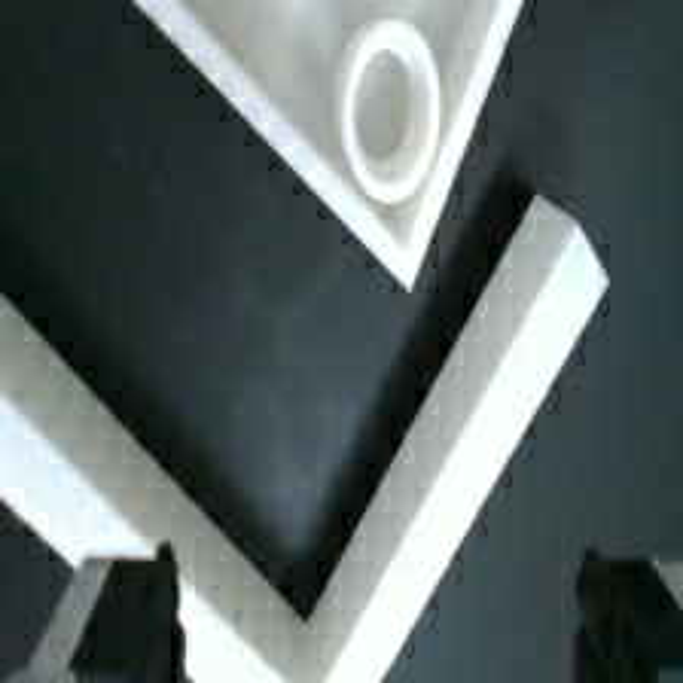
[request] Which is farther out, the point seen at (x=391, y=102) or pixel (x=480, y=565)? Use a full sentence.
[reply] From the camera's viewpoint, the farther of the point seen at (x=391, y=102) and pixel (x=480, y=565) is pixel (x=480, y=565).
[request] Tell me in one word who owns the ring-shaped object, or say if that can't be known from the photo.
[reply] Unknown
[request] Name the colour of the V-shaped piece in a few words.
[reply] White
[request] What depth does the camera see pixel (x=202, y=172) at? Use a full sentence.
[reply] From the viewpoint of this photo, pixel (x=202, y=172) is 0.179 m away.
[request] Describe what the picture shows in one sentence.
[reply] A white V-shaped piece lies on a dark surface below the corner of a white tray-like container holding a white ring, with dark gripper fingers at the bottom edges.
